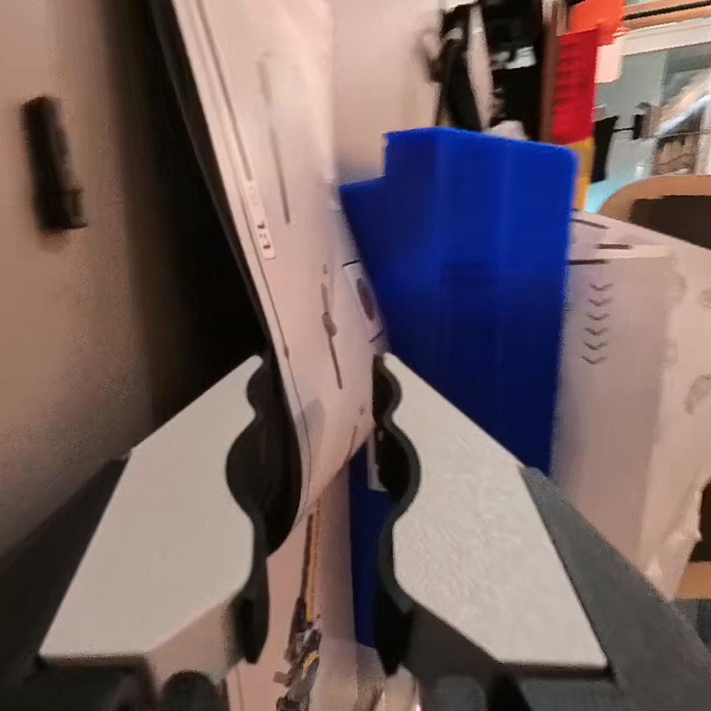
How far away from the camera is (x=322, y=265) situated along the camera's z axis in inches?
7.66

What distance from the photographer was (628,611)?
0.07 metres

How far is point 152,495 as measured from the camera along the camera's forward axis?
8.3cm

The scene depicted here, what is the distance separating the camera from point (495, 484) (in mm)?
89

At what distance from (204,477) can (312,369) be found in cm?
8.5

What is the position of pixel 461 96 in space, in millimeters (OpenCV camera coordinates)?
(94, -232, 510)

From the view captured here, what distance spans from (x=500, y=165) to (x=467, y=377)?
0.09 metres

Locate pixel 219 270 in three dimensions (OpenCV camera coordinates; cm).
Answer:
(-4.3, -2.6, 16.8)

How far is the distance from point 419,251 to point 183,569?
0.628 feet

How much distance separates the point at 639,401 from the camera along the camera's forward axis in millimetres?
217

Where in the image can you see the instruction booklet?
(241,102)

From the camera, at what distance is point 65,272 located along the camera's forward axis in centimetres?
11.3

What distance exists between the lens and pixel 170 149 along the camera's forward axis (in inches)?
5.70

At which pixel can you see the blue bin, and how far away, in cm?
(466, 285), 23.3 cm

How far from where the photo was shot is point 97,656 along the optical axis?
0.191 feet
